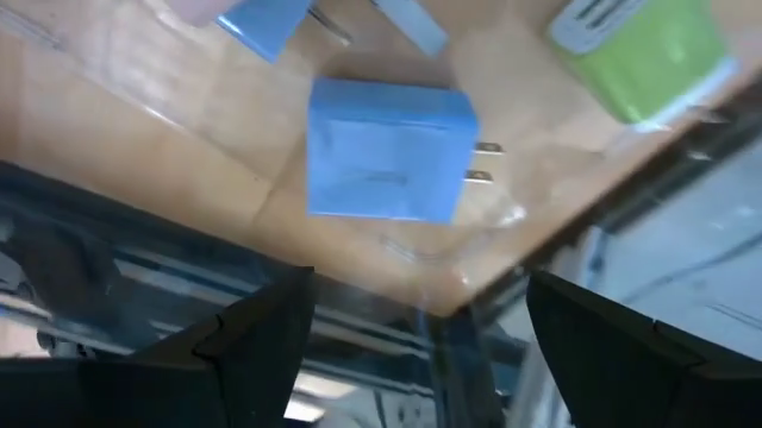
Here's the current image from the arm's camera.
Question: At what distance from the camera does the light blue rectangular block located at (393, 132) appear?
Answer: 12.2 centimetres

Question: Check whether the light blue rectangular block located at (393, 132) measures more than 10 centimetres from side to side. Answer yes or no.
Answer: no

